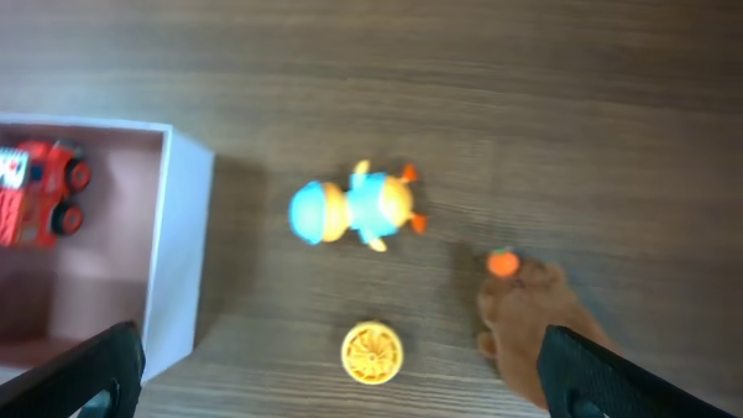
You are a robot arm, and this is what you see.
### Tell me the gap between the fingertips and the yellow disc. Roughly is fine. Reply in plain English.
The yellow disc sits 27 centimeters from the gripper's fingertips.

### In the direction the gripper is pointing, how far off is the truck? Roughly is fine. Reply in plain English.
Only counting the approach direction, the truck is forward of the fingertip plane by 23 centimeters.

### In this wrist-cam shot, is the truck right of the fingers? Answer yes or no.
No.

